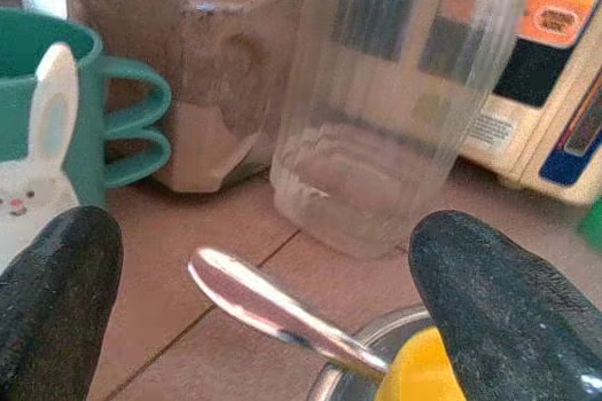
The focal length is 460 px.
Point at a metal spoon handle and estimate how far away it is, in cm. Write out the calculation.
Position in the image: (270, 307)
Edges: (273, 337), (297, 301)
Span in the image = √((297 - 273)² + (337 - 301)²) = 43 px
Actual span ≈ 1.3 cm
Distance = focal length · actual span / span in the image = 460 · 1.3 / 43 = 13.9 cm
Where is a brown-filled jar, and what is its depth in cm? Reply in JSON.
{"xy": [189, 52], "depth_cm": 19.2}
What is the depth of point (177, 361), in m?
0.172
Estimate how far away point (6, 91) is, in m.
0.125
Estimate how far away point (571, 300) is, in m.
0.063
